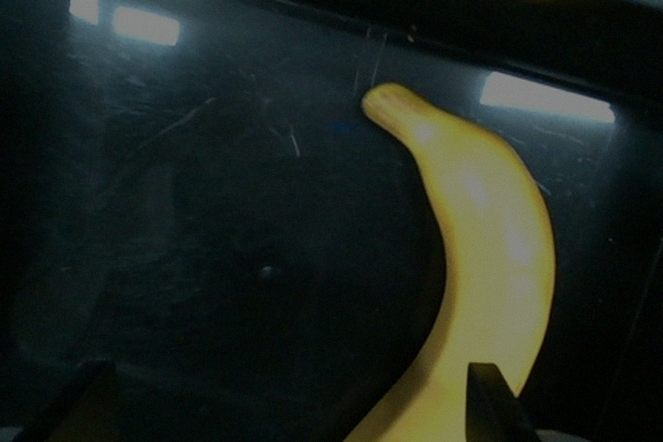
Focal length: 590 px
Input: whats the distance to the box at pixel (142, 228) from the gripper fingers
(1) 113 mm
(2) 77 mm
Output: 1
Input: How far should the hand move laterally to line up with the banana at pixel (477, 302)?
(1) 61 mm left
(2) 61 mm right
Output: 2
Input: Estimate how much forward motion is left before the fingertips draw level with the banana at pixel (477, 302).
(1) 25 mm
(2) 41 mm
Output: 2
